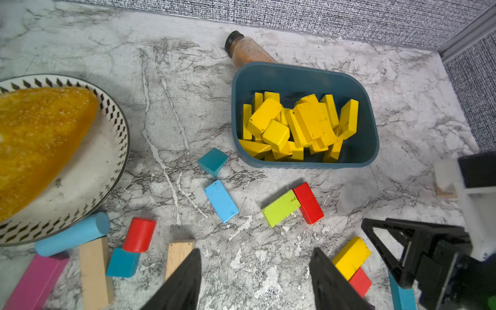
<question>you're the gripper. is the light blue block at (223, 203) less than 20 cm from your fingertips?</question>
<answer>yes</answer>
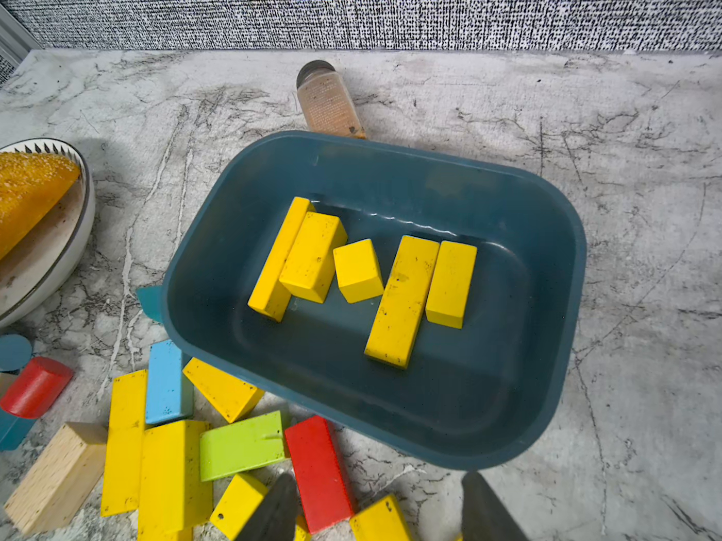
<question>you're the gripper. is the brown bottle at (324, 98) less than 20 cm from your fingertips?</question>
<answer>no</answer>
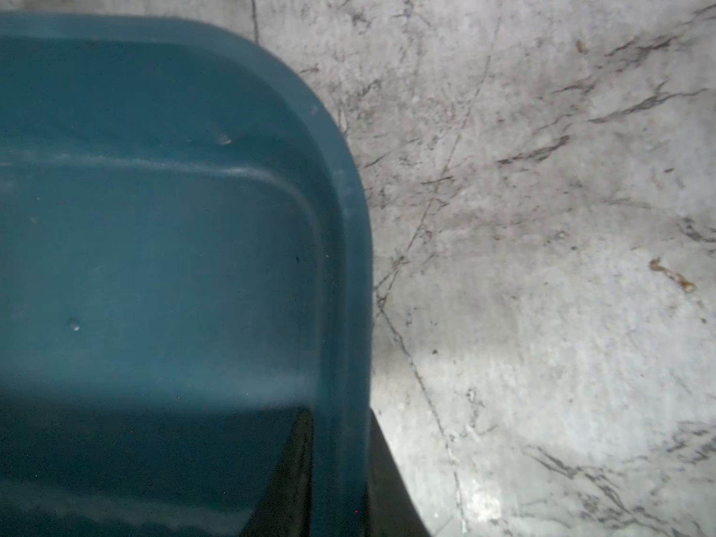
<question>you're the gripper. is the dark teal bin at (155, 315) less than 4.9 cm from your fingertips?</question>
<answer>no</answer>
